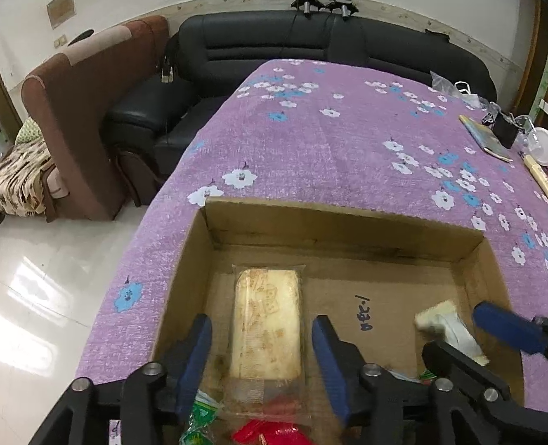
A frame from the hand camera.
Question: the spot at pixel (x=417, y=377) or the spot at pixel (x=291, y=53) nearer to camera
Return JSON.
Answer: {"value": "spot at pixel (x=417, y=377)"}

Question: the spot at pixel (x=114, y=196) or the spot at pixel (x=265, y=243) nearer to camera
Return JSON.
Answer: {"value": "spot at pixel (x=265, y=243)"}

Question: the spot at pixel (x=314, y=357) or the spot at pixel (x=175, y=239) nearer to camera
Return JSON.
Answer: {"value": "spot at pixel (x=314, y=357)"}

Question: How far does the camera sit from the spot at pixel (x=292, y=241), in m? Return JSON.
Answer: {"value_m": 0.160}

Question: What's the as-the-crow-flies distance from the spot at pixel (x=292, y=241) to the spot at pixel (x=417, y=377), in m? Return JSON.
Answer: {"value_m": 0.118}

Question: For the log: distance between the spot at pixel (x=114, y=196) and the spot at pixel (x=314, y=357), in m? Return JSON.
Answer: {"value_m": 1.328}

